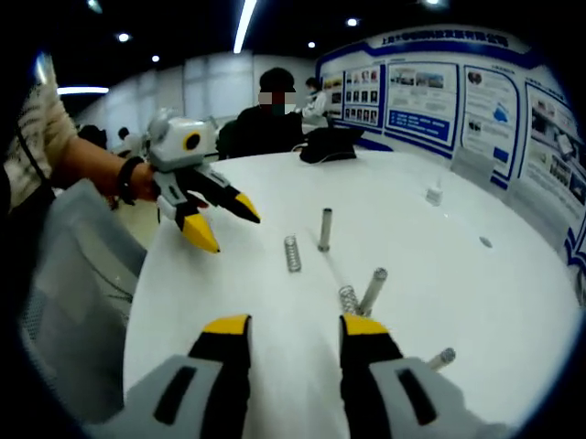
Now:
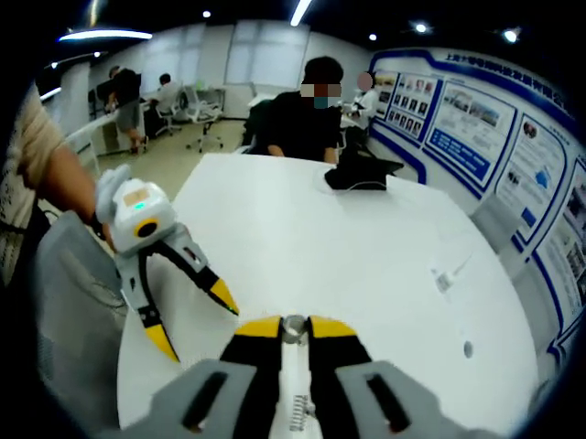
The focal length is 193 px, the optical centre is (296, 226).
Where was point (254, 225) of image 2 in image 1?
[250, 191]
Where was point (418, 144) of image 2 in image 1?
[379, 130]
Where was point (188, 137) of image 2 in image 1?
hidden
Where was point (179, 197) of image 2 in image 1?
hidden
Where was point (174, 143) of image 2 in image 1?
hidden
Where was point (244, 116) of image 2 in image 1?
[211, 152]
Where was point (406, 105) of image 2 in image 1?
[359, 98]
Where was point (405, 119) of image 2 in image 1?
[360, 112]
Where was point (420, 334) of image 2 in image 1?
[431, 232]
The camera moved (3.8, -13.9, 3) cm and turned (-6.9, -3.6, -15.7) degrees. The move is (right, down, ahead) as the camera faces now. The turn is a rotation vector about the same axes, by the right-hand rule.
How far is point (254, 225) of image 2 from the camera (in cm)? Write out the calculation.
In image 1: (250, 191)
Lens distortion: small
With the camera's turn undone = (250, 191) rotated by (6.9, 3.6, 15.7) degrees = (276, 157)
Shift in y = 157 - 225 = -68 px
Pixels from centre = 157 - 226 = -69 px
Depth = (focal length × move down - pixels from centre × move ahead) / shift = (193 × (-13.9) - (-69) × 3) / (-68) = (-2682.7 - (-207)) / (-68) = -2475.7 / (-68) = 36.4 cm
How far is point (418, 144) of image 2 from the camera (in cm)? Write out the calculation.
In image 1: (379, 130)
Lens distortion: too large to triangulate
Depth ≈ 217.2 cm
